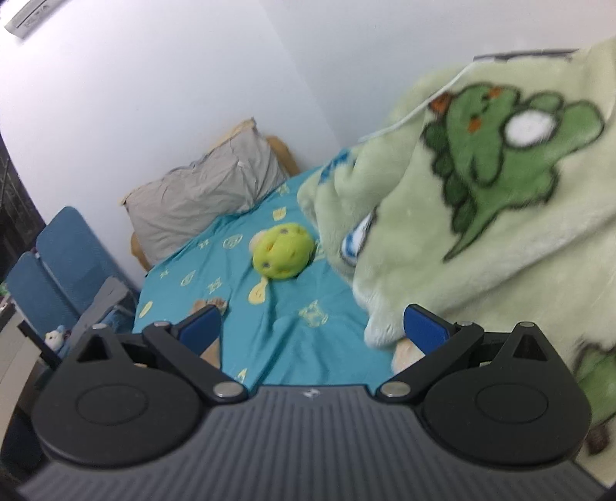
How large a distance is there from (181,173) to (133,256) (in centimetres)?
54.9

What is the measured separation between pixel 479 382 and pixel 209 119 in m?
1.285

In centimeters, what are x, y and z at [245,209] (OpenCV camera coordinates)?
(-25.9, -12.6, 106.8)

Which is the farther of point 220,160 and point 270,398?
point 220,160

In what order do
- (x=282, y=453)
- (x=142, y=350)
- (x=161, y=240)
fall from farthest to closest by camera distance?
1. (x=161, y=240)
2. (x=142, y=350)
3. (x=282, y=453)

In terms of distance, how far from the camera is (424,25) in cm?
44.3

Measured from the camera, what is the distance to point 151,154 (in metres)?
1.101

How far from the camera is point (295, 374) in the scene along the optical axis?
1.238 feet

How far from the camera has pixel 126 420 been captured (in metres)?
0.039

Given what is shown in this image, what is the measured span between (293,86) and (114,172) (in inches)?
36.40

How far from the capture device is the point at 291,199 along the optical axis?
0.969 metres

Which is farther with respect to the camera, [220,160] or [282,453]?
[220,160]

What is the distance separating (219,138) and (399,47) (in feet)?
2.778

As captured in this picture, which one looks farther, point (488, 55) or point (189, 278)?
point (189, 278)

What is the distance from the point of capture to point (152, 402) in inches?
1.82

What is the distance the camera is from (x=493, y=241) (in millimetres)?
149

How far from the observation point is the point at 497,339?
0.078 metres

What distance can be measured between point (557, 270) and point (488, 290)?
0.047 metres

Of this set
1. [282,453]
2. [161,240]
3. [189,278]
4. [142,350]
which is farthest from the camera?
[161,240]

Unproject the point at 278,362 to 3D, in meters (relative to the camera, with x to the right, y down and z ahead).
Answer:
(-0.052, 0.184, 0.410)

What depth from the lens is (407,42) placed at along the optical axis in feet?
1.725

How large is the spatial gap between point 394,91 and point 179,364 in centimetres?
83.1

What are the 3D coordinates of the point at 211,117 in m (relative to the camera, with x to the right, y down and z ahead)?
(-0.439, -0.538, 1.097)
